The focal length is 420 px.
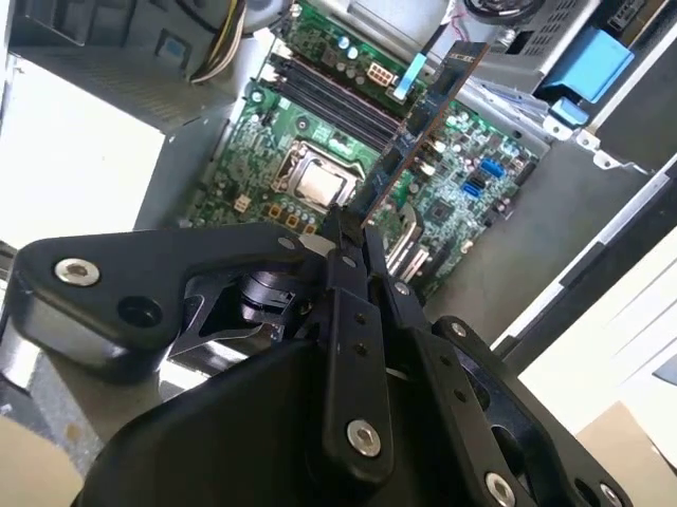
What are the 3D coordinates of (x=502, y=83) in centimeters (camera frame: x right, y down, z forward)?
(10.5, -10.7, 26.3)

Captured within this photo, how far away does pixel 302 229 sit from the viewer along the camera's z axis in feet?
1.320

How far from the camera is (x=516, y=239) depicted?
0.348 m

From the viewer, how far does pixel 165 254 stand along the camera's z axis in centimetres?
8.3

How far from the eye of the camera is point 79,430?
0.061 metres

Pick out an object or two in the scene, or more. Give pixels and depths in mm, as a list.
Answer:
- thin brown-edged board [418,127]: 156 mm

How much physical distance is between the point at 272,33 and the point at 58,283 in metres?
0.318

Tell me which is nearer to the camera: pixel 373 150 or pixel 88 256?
pixel 88 256

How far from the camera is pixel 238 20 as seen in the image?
324mm

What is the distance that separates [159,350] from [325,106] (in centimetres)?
31.2

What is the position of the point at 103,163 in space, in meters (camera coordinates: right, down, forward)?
(-0.132, -0.051, 0.234)

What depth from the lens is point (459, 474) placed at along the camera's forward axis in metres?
0.064

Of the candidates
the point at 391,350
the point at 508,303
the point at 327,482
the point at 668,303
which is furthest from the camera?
the point at 668,303

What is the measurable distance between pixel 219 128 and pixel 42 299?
0.315m

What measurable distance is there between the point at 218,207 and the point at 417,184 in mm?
187

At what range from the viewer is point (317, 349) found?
8.5 centimetres

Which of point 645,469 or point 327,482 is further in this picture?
point 645,469

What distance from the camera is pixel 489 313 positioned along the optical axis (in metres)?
0.334
